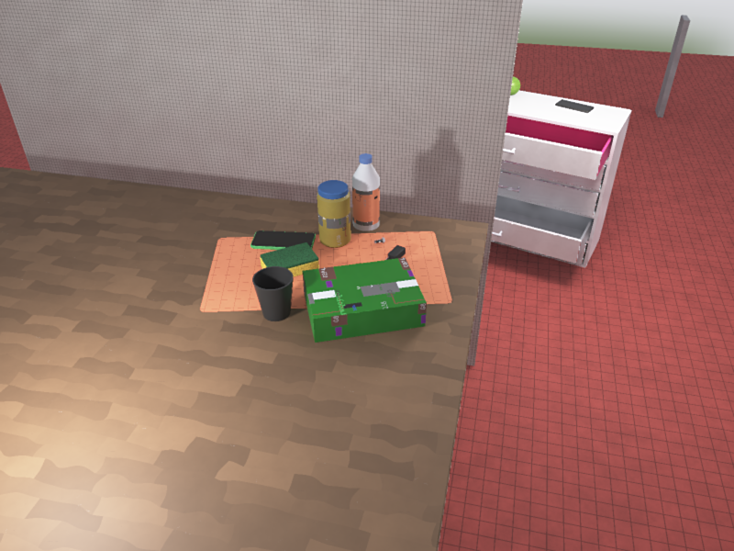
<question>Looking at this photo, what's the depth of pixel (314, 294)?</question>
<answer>1.24 m</answer>
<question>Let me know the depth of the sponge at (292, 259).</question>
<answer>1.39 m</answer>
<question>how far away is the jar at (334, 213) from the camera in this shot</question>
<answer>1.42 m</answer>
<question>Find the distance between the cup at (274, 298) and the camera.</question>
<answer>1.22 m</answer>
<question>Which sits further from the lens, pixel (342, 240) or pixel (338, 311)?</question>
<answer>pixel (342, 240)</answer>
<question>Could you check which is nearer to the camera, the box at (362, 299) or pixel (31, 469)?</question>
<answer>pixel (31, 469)</answer>
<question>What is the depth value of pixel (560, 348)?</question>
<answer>2.28 m</answer>
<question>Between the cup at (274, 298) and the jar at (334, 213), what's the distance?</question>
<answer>0.29 m</answer>
